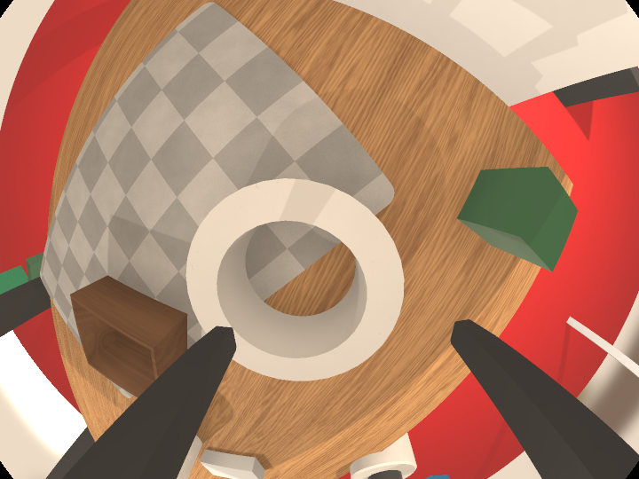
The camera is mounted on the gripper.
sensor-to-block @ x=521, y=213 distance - 9.2 cm.
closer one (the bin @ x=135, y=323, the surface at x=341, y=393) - The bin @ x=135, y=323.
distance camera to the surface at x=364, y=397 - 19.0 cm.
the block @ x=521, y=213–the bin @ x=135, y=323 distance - 25.4 cm.
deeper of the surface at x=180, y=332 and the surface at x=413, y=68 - The surface at x=180, y=332.
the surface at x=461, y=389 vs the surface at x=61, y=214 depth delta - 109.4 cm.
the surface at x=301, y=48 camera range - 13.1 cm.
